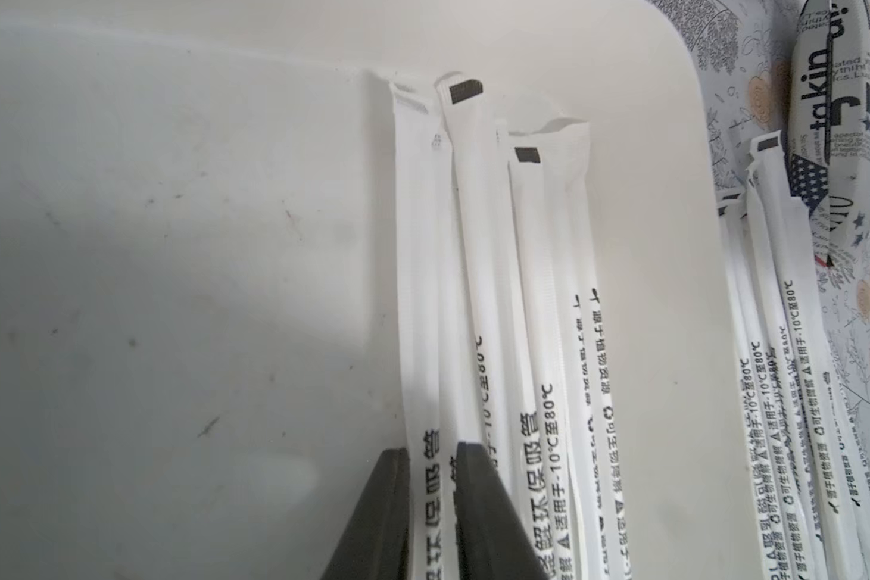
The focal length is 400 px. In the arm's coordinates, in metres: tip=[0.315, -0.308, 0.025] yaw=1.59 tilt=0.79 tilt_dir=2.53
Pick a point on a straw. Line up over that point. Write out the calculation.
Straw: pixel (417, 309)
Going straight down, the gripper lands at: (419, 458)
Offset right in the image ≈ 0.000 m
Offset up in the image ≈ 0.033 m
Image right, in the arm's axes = (cos(yaw), sin(yaw)) = (cos(1.59), sin(1.59)) = (-0.019, 1.000)
Image up, in the arm's axes = (-sin(yaw), cos(yaw)) = (-1.000, -0.019)
Move = offset right × image right + offset up × image up = 0.000 × (-0.019, 1.000) + 0.033 × (-1.000, -0.019) = (-0.033, -0.001) m
New position = tip + move = (0.315, -0.308) + (-0.033, -0.001) = (0.282, -0.309) m
Distance to move = √((-0.033)² + (-0.001)²) = 0.033 m
Lined up already (within 0.02 m)? 0.033 ≥ 0.02, so no
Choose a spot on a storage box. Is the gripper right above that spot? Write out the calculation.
Storage box: pixel (96, 246)
Going straight down, the gripper lands at: (419, 458)
Offset right in the image ≈ -0.067 m
Offset up in the image ≈ 0.046 m
Image right, in the arm's axes = (cos(yaw), sin(yaw)) = (cos(1.59), sin(1.59)) = (-0.019, 1.000)
Image up, in the arm's axes = (-sin(yaw), cos(yaw)) = (-1.000, -0.019)
Move = offset right × image right + offset up × image up = -0.067 × (-0.019, 1.000) + 0.046 × (-1.000, -0.019) = (-0.045, -0.068) m
New position = tip + move = (0.315, -0.308) + (-0.045, -0.068) = (0.270, -0.376) m
Distance to move = √((-0.045)² + (-0.068)²) = 0.082 m
Lined up (within 0.02 m)? 0.082 ≥ 0.02, so no
